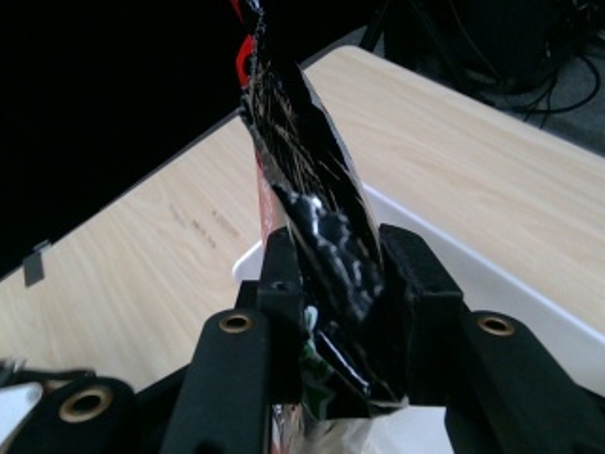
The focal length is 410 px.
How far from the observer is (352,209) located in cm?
8.6

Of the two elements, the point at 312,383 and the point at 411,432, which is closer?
the point at 312,383

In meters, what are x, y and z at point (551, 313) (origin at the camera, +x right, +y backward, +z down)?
(0.151, -0.249, 0.052)

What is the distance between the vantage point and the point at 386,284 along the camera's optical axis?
0.279ft

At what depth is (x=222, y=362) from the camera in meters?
0.062

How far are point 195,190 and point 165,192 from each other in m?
0.041

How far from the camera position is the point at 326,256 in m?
0.084

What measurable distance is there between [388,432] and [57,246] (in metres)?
0.425

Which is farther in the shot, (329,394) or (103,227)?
(103,227)

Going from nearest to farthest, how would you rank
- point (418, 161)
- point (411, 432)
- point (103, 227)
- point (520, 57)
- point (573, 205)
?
point (411, 432)
point (573, 205)
point (418, 161)
point (103, 227)
point (520, 57)

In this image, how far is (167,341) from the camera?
388 millimetres

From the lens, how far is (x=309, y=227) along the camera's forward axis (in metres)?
0.086

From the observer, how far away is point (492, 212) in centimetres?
39.4

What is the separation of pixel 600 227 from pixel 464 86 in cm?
112.6

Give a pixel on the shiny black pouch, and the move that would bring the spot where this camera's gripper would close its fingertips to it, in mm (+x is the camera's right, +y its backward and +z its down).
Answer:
(316, 180), offset (-5, 24, -18)

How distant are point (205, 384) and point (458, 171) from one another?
1.376 feet

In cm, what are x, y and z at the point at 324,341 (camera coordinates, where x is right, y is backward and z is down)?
(0.4, -8.2, 2.3)

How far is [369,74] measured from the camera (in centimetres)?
54.7
